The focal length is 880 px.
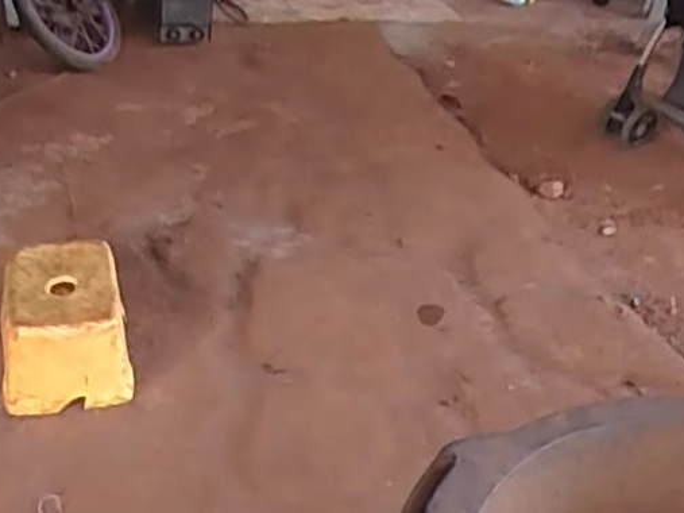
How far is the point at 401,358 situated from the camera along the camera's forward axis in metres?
1.655

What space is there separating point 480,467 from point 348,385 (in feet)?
2.645

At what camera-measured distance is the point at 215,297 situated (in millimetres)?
1743

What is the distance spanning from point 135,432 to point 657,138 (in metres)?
1.626

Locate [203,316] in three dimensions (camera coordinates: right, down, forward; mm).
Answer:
(-269, 116, 1710)

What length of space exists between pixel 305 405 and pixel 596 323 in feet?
2.170

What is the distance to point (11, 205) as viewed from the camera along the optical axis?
6.494 ft

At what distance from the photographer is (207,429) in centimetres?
143.4

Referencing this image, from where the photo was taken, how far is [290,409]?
59.06 inches

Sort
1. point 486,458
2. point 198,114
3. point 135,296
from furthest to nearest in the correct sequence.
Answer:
point 198,114 → point 135,296 → point 486,458

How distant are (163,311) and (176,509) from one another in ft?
1.682

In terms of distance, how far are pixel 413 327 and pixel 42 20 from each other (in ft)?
5.305

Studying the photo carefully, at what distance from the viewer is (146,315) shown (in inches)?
68.23

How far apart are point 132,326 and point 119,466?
1.316 feet

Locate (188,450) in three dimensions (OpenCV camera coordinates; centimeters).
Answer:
(-24.3, 30.5, 139.1)

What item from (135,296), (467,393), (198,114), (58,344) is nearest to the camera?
(58,344)

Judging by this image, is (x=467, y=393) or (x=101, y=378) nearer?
(x=101, y=378)

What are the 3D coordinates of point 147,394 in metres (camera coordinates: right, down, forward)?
(-0.337, 0.240, 1.530)

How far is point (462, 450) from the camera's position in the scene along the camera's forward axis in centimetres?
79.4

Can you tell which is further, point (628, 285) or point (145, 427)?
point (628, 285)

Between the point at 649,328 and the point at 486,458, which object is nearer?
the point at 486,458

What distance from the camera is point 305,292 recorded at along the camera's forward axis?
1.783 m

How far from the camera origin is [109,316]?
56.65 inches
